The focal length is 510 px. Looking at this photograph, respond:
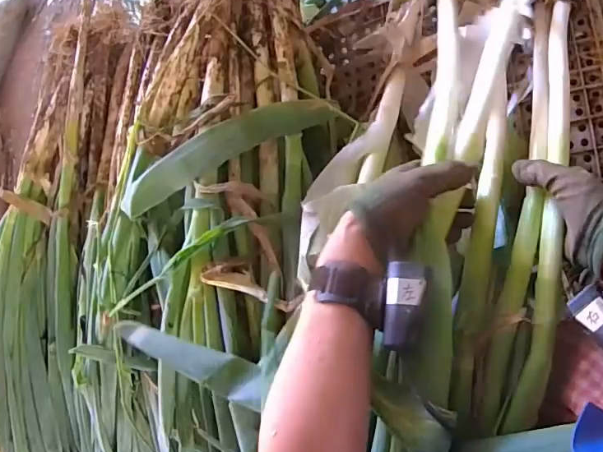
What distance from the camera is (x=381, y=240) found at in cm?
42.1

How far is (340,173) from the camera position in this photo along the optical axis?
1.953ft

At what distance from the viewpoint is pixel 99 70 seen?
86.1 cm

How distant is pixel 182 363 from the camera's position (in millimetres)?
523

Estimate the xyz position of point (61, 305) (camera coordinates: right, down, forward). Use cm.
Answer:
(-44.9, 12.3, 83.7)

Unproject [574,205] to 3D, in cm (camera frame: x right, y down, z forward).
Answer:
(23.4, -2.1, 39.3)

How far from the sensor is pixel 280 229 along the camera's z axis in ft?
1.927

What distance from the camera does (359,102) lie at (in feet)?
2.361

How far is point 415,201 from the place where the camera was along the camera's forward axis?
0.426 metres

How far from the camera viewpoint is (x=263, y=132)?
1.956ft

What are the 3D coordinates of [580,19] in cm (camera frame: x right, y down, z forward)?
(32.0, -26.8, 52.2)

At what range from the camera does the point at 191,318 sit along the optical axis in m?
0.557
